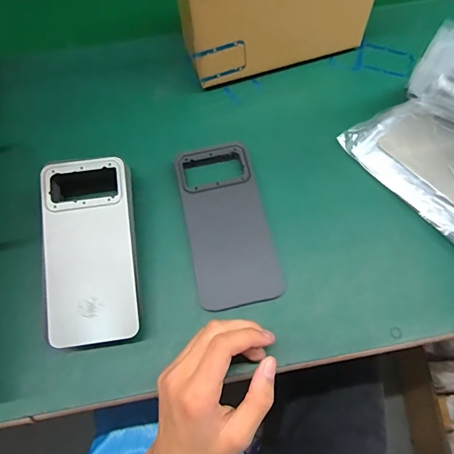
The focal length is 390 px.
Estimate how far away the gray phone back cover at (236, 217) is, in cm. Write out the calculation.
Edges: (209, 149), (245, 305)
True size ≈ 15.3 cm
Size in pixels = √((245 - 209)² + (305 - 149)²) = 160 px
Distance = focal length × true size / size in pixels = 390 × 15.3 / 160 = 37.3 cm
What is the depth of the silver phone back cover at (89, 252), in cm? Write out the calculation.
Edges: (85, 159), (95, 344)
True size ≈ 16.1 cm
Size in pixels = √((95 - 85)² + (344 - 159)²) = 185 px
Distance = focal length × true size / size in pixels = 390 × 16.1 / 185 = 33.9 cm
